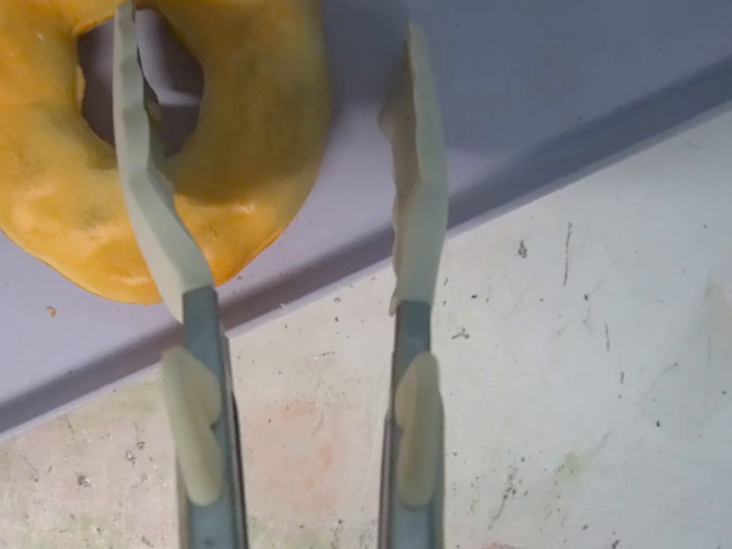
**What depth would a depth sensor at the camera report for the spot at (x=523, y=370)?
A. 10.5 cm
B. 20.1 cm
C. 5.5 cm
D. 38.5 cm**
B.

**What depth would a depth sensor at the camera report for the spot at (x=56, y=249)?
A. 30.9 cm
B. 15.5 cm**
B.

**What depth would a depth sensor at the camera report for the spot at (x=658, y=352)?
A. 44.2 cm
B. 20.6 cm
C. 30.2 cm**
B.

